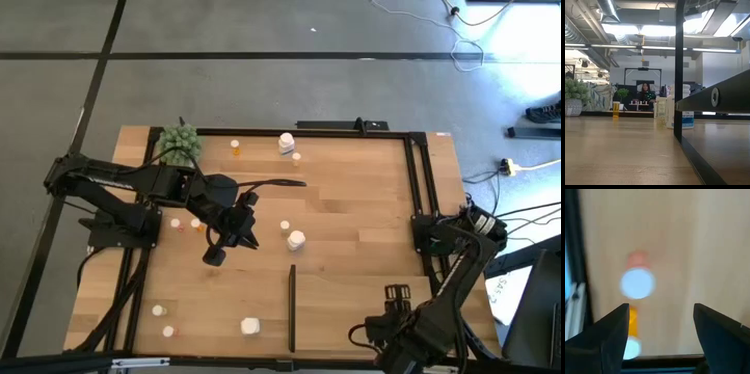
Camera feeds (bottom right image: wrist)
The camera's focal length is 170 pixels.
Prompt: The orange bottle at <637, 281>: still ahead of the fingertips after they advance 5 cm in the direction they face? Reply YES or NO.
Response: NO.

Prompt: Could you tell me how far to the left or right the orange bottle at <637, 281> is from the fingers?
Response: 0.8 in to the left, approximately.

